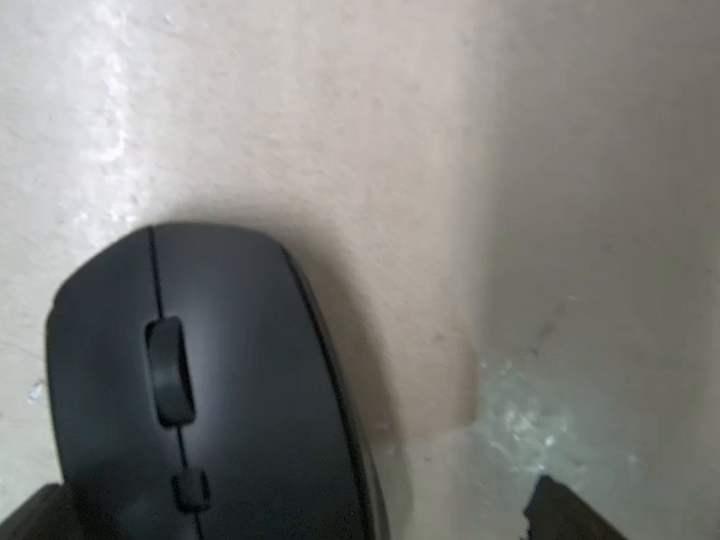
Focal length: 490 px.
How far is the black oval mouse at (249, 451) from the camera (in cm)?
9.1
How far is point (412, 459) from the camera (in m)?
0.12
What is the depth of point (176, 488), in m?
0.09
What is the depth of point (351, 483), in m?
0.09
